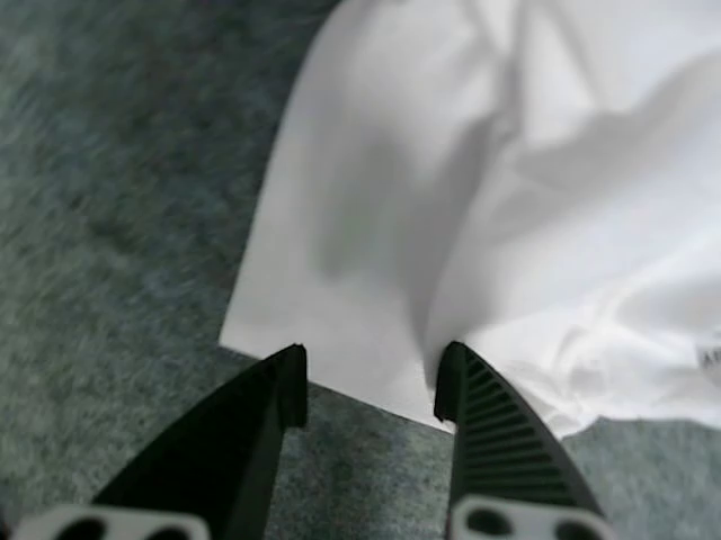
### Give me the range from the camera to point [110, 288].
14.8 cm

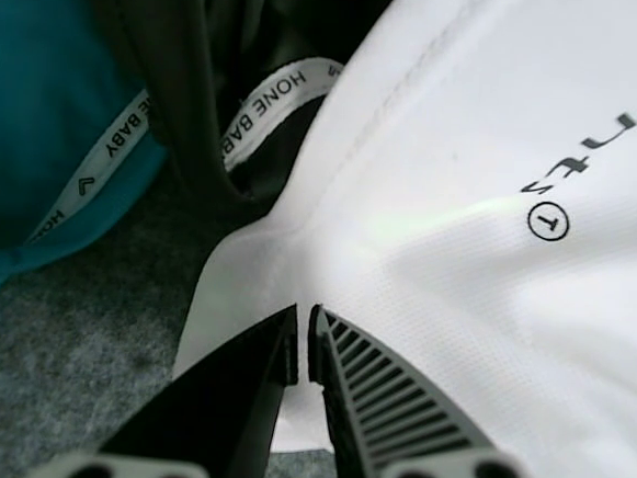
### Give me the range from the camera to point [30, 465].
13.8 cm

